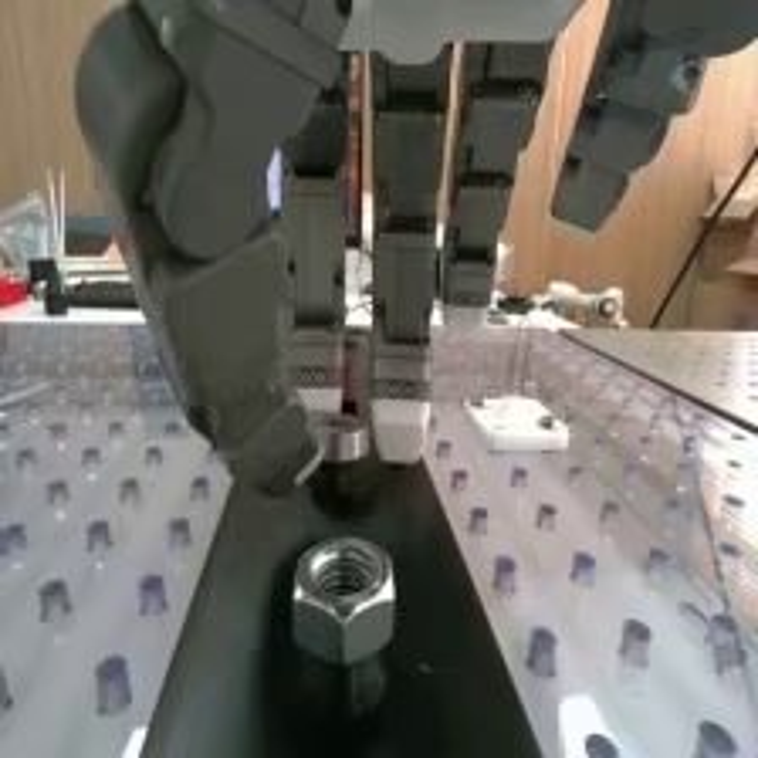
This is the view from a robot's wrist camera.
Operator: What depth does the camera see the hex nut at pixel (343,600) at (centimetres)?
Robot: Estimated at 8.0 centimetres.
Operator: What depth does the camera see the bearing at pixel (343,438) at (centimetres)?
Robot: Estimated at 14.4 centimetres.
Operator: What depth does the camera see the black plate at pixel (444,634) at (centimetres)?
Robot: Estimated at 9.9 centimetres.
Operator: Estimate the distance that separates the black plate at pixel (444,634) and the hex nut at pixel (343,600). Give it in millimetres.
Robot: About 30 millimetres.
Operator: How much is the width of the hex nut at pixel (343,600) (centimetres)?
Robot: Around 1.8 centimetres, I'd say.
